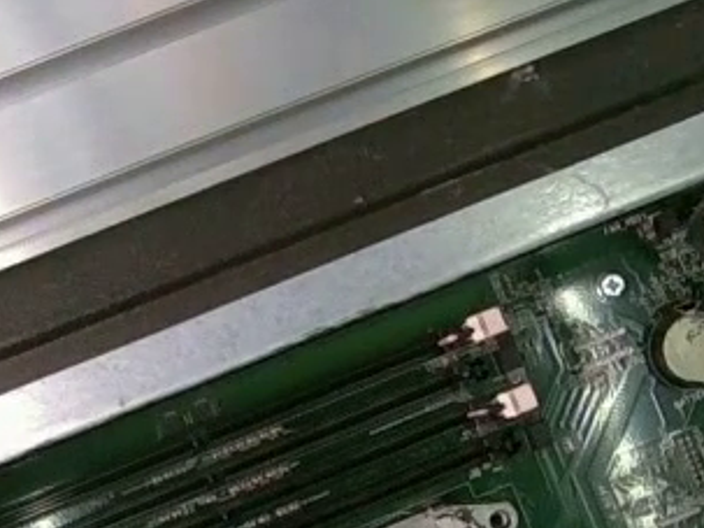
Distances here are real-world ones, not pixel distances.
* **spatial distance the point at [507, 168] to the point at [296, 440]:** 15.0 centimeters
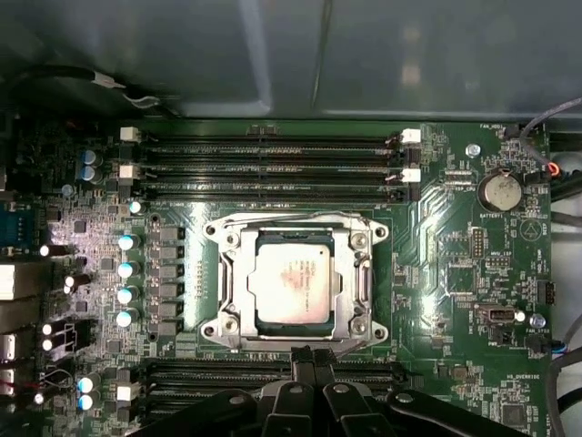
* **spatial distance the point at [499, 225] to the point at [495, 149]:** 4.3 centimeters
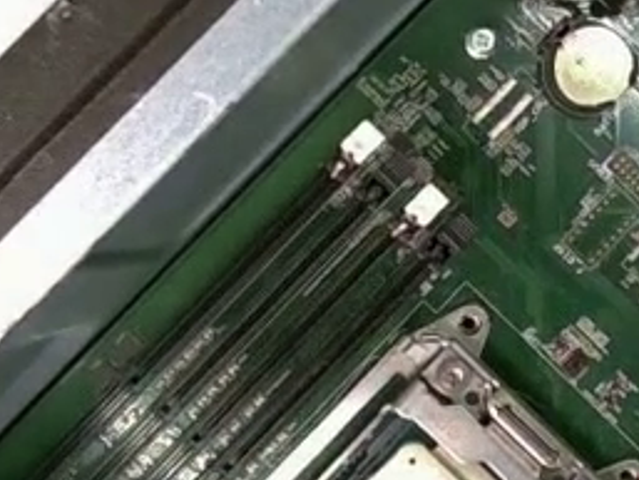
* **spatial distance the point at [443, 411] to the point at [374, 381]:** 1.9 centimeters
